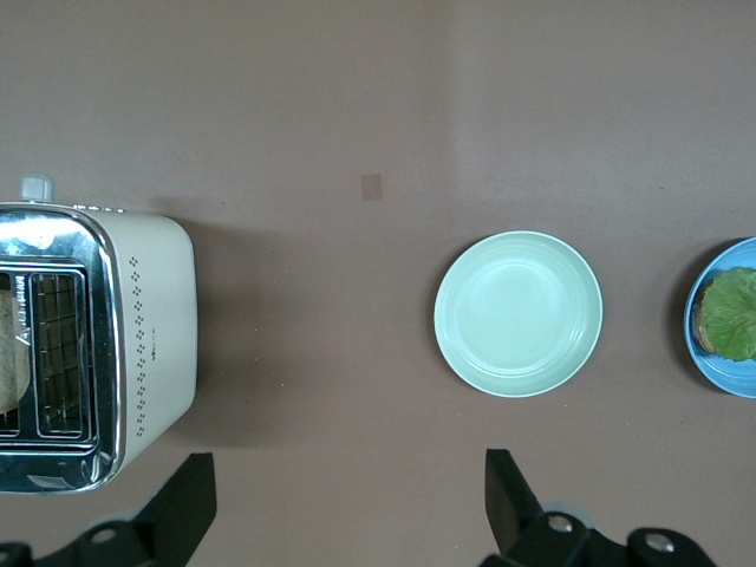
Q1. If this shot were displayed mirrored, like a selfie preview, is the toaster on the right or left of the crinkled green lettuce leaf?
A1. right

Q2. To place a cup beside the toaster on the side away from the crinkled green lettuce leaf, should it go left or right of the toaster in the image?
A2. left

